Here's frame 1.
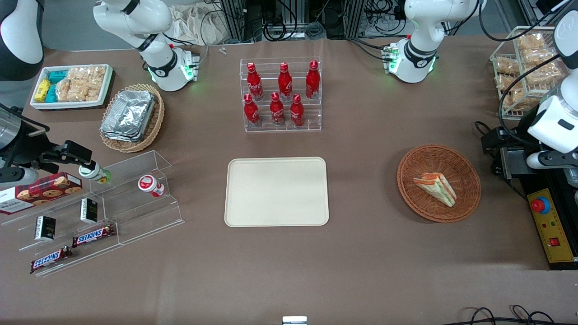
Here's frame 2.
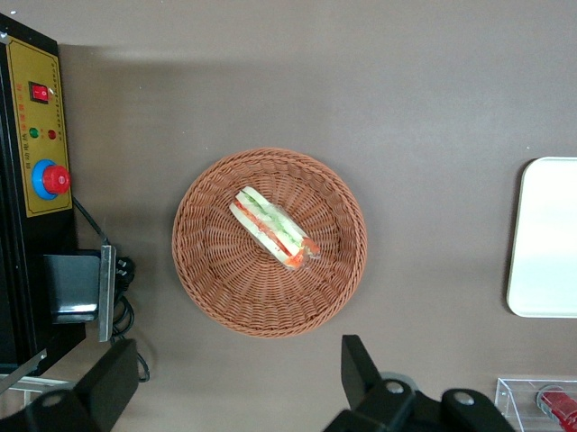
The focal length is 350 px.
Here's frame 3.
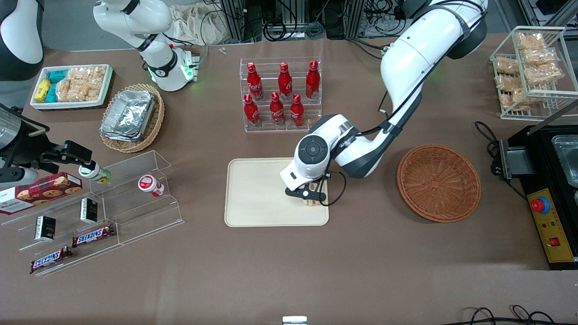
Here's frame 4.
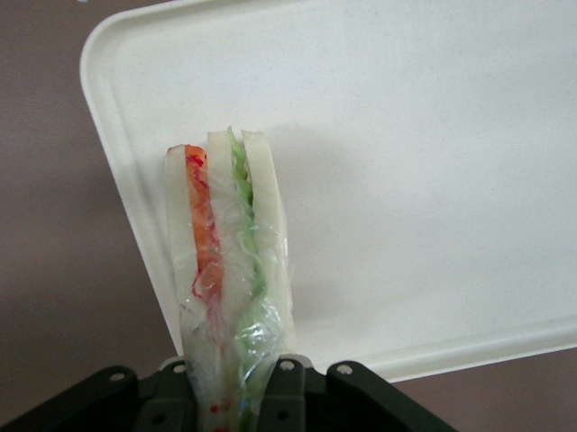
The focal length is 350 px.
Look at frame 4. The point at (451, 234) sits twenty-four centimetres from the camera.
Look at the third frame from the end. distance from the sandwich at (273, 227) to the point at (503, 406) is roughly fifty-four centimetres
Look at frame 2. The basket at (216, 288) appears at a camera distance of fifty-seven centimetres.
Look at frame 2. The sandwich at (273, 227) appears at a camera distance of forty-seven centimetres.
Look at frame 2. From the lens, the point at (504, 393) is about sixty-two centimetres away.
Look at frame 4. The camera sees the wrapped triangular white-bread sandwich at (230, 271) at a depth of thirteen centimetres.
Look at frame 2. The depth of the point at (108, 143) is fifty-six centimetres.
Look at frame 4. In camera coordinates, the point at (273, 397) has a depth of nine centimetres.
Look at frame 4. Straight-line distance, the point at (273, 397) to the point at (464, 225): nineteen centimetres.
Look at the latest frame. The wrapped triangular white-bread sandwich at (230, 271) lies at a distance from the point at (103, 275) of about fifteen centimetres.
